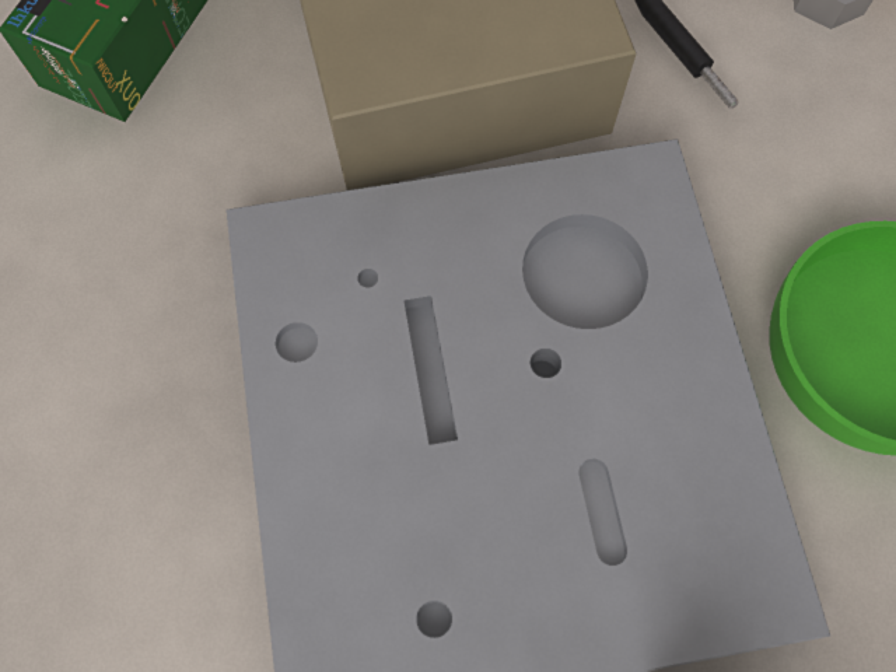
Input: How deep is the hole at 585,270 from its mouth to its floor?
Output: ~0.8 cm
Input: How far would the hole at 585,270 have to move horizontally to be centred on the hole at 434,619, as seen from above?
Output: ~11.4 cm
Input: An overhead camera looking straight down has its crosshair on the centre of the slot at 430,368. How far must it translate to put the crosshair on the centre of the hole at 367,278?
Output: ~3.5 cm
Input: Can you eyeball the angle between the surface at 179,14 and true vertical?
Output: ~0°
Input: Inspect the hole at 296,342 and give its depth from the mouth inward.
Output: ~0.5 cm
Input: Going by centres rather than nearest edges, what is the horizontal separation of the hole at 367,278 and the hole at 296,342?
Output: ~3.0 cm
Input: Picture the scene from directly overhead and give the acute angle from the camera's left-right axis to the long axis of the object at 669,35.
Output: ~59°
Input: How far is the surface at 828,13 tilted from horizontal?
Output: ~90°
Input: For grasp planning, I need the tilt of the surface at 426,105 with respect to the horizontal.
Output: ~88°
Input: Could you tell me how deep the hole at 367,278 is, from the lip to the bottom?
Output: ~0.4 cm
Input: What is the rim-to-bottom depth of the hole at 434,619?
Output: ~0.7 cm
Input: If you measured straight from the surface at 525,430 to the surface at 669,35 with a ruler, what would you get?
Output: ~15.8 cm
